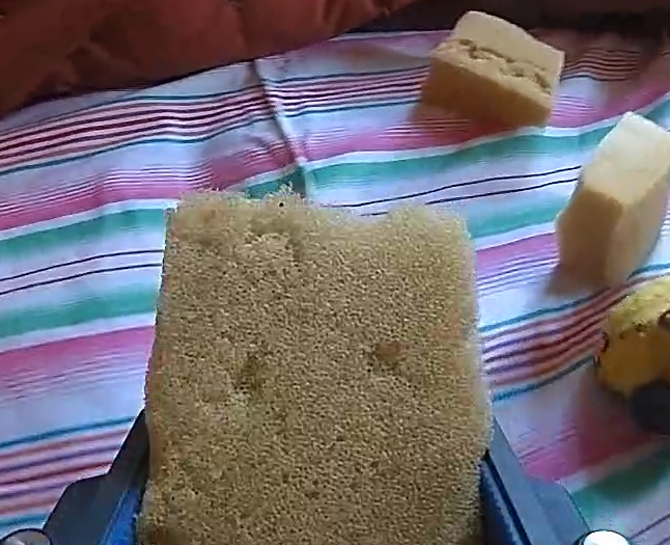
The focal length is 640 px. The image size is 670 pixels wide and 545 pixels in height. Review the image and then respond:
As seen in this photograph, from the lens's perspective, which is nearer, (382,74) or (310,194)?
(310,194)

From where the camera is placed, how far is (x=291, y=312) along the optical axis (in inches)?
4.14

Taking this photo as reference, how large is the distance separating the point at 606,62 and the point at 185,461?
40.4 centimetres

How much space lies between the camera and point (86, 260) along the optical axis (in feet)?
0.850

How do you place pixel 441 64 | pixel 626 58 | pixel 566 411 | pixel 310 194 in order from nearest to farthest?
1. pixel 566 411
2. pixel 310 194
3. pixel 441 64
4. pixel 626 58

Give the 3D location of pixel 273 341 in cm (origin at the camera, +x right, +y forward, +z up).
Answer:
(-1.0, 10.2, -1.1)

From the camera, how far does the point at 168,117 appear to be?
0.321m

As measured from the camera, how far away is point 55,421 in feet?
0.695

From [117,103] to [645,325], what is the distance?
0.893 ft

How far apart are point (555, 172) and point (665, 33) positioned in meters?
0.208

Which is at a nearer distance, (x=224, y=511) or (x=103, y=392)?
(x=224, y=511)

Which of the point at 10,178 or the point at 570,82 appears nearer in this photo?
the point at 10,178

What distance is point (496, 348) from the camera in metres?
0.243

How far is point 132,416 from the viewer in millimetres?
217

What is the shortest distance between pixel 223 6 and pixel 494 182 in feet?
0.555

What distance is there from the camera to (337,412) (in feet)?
0.324

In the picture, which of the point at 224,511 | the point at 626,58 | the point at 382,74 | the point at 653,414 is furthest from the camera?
the point at 626,58

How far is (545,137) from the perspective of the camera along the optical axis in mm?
333

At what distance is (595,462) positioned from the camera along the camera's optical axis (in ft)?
0.705

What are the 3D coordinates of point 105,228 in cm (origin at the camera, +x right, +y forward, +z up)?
(-10.2, 27.1, 1.9)

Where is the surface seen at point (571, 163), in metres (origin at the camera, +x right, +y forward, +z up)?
(0.128, 0.325, 0.058)

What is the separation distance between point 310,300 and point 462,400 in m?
0.030

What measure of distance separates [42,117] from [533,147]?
0.871 feet
